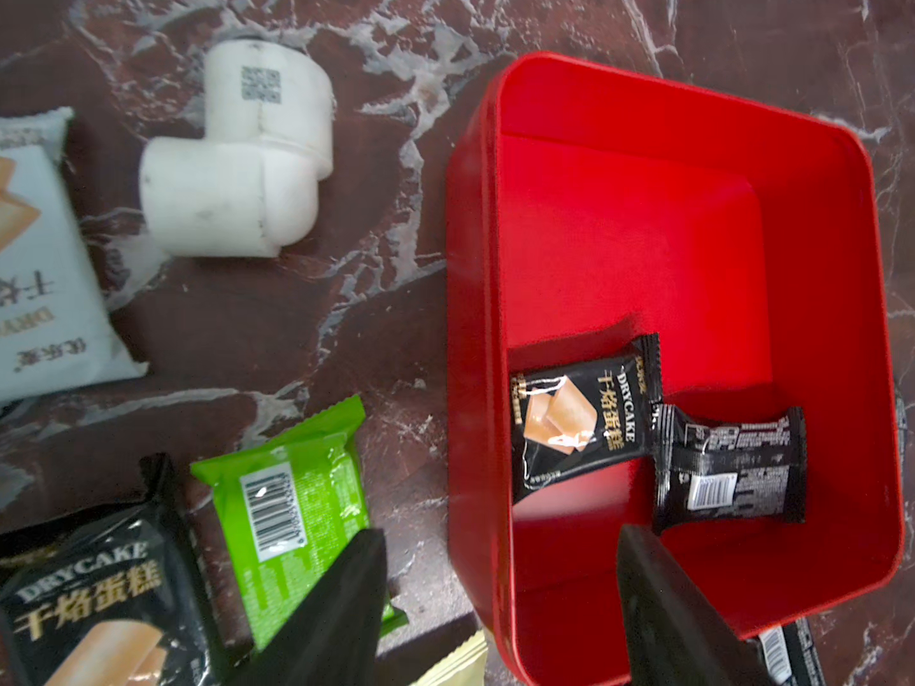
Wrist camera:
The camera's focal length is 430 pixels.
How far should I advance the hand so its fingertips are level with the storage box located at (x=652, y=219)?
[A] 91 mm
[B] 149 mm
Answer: B
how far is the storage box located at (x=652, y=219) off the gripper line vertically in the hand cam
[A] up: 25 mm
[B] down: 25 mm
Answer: A
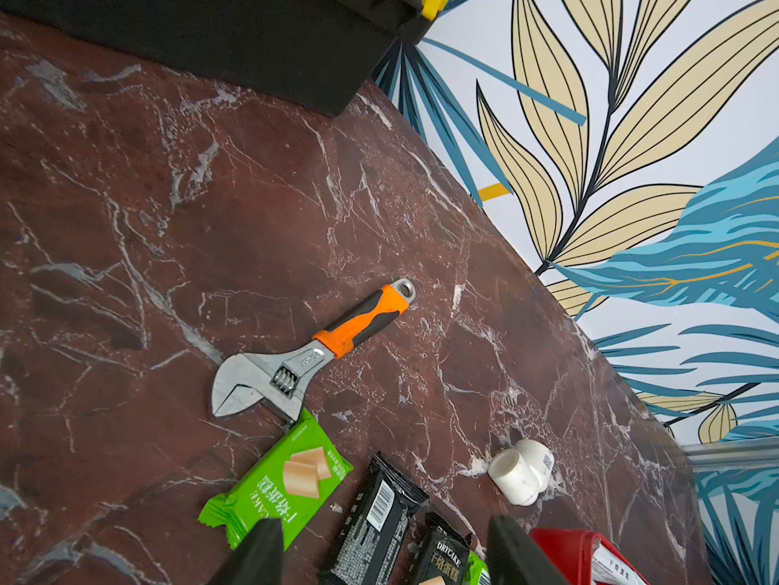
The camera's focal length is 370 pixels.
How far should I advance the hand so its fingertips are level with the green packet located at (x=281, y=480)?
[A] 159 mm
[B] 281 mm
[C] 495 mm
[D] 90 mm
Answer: D
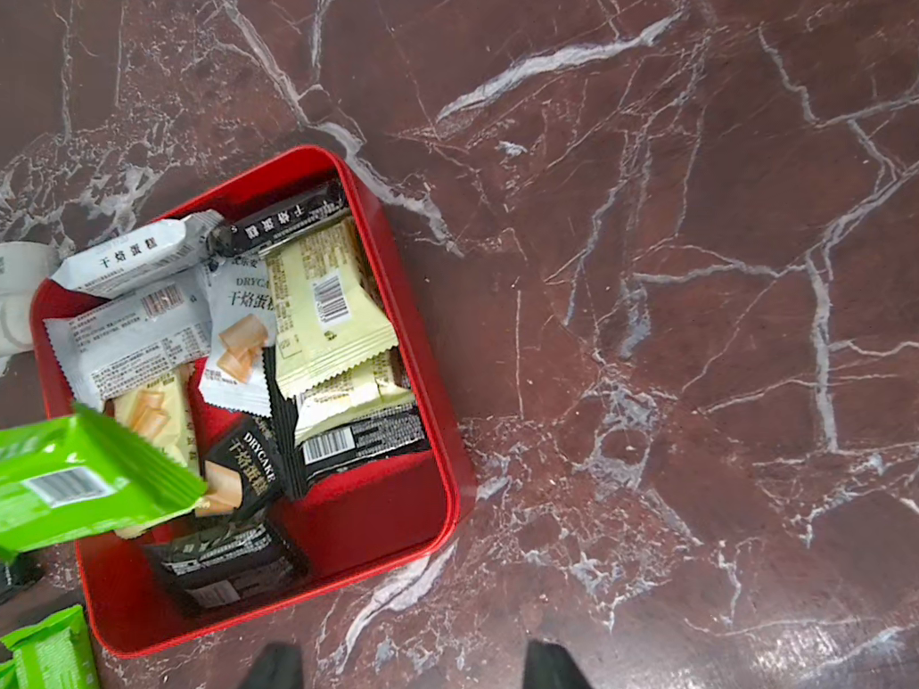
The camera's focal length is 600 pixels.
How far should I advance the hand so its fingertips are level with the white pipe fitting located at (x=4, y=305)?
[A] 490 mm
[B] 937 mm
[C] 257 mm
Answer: C
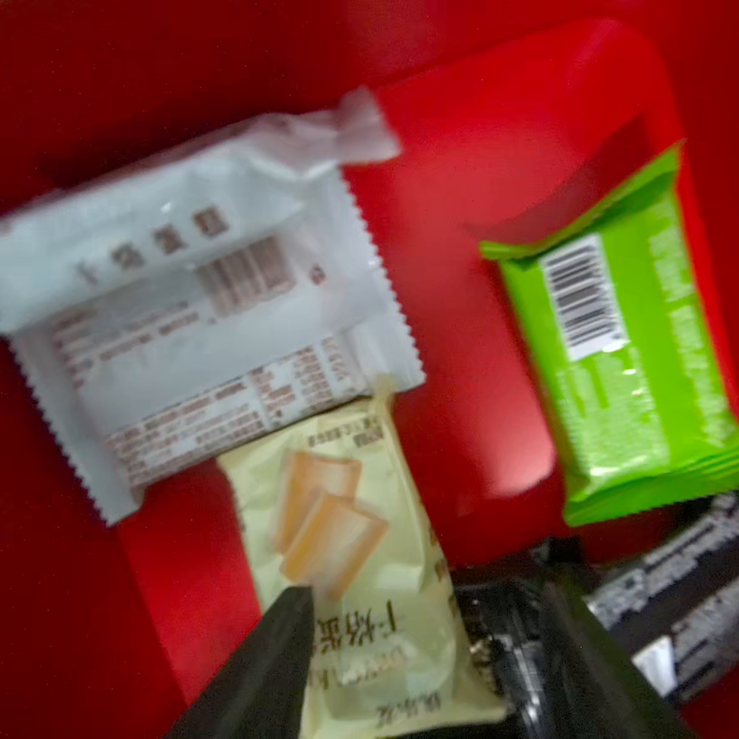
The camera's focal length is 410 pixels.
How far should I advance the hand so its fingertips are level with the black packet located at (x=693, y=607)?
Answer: 6 mm.
